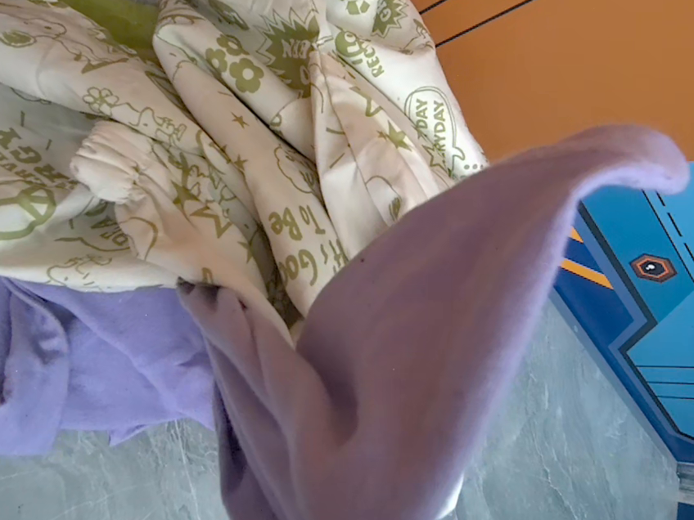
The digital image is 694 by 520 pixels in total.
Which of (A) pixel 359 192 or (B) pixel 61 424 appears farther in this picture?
(B) pixel 61 424

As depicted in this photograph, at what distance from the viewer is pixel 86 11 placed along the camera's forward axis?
12.90 inches

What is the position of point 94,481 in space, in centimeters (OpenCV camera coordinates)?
(-14.1, 11.3, 32.9)

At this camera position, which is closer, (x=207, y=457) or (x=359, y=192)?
(x=359, y=192)

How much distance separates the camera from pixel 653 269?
62.4 cm

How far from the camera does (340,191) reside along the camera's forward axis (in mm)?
280

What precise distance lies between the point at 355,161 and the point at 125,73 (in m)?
0.124

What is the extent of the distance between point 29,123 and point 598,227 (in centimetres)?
56.0

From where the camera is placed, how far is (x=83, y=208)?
26.4 centimetres

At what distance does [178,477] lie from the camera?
36.0 cm

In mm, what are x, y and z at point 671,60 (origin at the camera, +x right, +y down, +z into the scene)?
(268, -155, 432)

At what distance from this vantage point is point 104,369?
306mm

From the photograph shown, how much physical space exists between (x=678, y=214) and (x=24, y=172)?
1.866 ft

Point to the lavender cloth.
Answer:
(404,346)

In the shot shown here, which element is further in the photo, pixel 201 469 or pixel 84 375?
pixel 201 469

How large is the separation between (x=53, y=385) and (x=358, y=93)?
21.4 cm

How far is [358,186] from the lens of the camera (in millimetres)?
283

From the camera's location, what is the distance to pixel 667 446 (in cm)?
90.4
